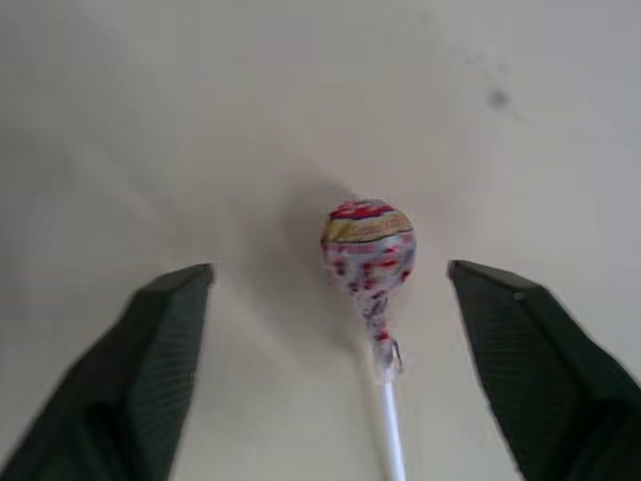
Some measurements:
**Let me know the depth of the spot at pixel (526,306).**
0.071m

**How much distance separates the camera from the spot at pixel (504,299)?**
0.077m

**What's the z-distance of the spot at pixel (260,345) from the camera?**
0.117m

**Estimate how far from the lens the spot at pixel (357,371) is.**
0.122m

**Say the depth of the spot at pixel (390,277).**
0.104m

**What's the distance from my viewpoint to the spot at pixel (352,368)?**
0.122m

**What's the z-distance of the spot at pixel (496,277) from the camera?**
0.083m

